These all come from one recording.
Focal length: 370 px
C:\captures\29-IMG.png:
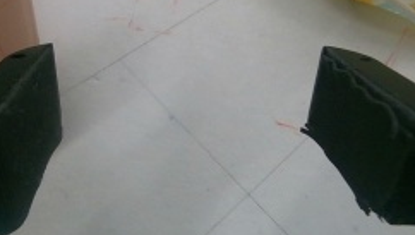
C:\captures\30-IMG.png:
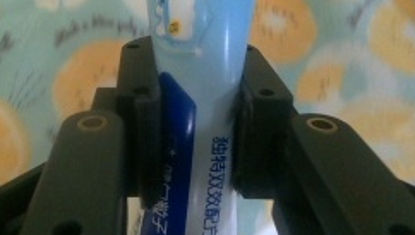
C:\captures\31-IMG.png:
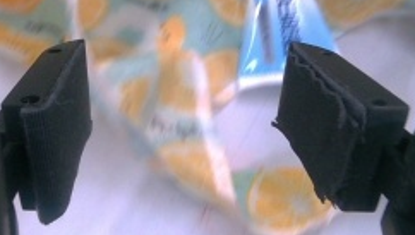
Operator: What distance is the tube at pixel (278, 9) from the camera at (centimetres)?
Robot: 21.4
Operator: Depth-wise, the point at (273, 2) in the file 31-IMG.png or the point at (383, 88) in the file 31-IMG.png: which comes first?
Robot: point at (383, 88) in the file 31-IMG.png
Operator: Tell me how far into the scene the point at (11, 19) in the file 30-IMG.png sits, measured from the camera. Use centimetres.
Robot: 15.3
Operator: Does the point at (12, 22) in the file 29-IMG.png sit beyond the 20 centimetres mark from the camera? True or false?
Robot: false
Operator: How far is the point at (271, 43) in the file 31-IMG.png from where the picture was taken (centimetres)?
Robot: 21.3
